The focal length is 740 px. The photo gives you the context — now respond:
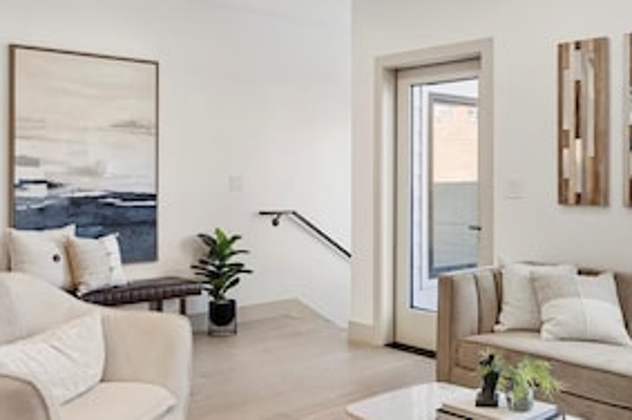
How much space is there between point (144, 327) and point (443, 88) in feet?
10.0

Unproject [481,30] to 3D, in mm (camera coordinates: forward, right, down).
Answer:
(4766, 1071, -1143)

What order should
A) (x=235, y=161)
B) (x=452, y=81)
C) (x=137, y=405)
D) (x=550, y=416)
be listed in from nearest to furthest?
(x=550, y=416), (x=137, y=405), (x=452, y=81), (x=235, y=161)

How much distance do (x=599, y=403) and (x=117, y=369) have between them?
2.02 m

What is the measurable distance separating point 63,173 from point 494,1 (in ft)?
10.5

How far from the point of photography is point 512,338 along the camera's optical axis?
363 centimetres

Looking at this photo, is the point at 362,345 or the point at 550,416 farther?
the point at 362,345

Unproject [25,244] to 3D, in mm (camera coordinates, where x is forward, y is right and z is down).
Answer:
(5195, -1874, 249)

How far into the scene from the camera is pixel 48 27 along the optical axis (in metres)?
5.58

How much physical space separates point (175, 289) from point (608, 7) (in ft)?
11.7

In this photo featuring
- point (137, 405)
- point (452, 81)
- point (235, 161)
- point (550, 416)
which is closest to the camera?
point (550, 416)

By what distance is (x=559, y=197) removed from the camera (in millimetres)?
4268

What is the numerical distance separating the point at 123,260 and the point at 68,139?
0.95 m

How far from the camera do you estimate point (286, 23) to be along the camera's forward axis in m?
6.86

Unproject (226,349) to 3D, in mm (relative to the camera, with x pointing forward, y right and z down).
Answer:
(5573, -642, 1046)

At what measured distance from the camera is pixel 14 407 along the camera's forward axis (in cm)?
218

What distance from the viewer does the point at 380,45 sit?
550 centimetres

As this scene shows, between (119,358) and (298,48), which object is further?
(298,48)

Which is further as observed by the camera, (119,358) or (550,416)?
(119,358)

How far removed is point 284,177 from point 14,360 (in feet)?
14.1

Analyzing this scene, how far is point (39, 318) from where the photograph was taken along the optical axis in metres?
3.06

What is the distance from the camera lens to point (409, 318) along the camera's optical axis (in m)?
5.43

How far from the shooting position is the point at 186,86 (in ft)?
20.5
